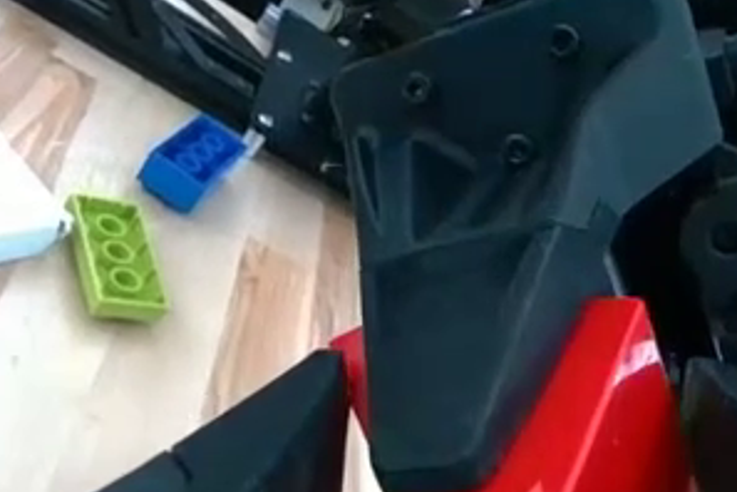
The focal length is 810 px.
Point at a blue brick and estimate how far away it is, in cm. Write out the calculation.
Pixel: (197, 155)
Opposite edges: (169, 139), (214, 185)
Apparent size = √((214 - 169)² + (185 - 139)²) = 64 px
Physical size ≈ 3.3 cm
Distance = focal length × physical size / apparent size = 810 × 3.3 / 64 = 41.8 cm
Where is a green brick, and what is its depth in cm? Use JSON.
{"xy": [112, 257], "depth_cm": 35.3}
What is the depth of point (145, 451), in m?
0.301
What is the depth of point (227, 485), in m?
0.068
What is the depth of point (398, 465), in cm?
7.9
